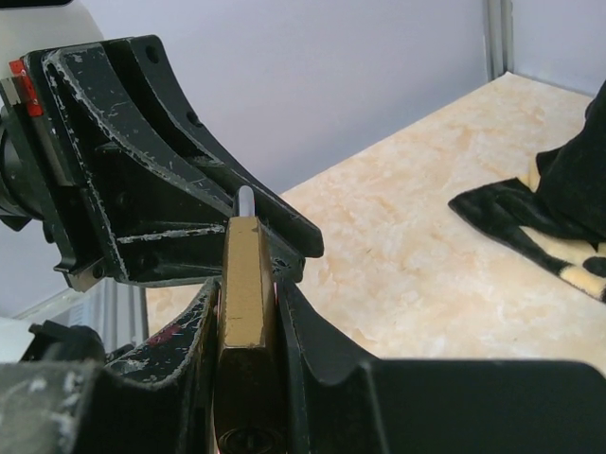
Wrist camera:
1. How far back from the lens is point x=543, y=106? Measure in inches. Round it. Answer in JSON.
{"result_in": 25}
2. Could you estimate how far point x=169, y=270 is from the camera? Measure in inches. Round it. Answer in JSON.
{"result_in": 7}
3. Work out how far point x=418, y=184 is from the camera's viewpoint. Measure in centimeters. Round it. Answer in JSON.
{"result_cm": 59}
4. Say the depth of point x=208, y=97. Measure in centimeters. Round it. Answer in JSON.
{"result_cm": 61}
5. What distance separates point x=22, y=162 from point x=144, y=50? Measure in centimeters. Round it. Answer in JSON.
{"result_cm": 7}
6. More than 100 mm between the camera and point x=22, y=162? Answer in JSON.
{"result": true}
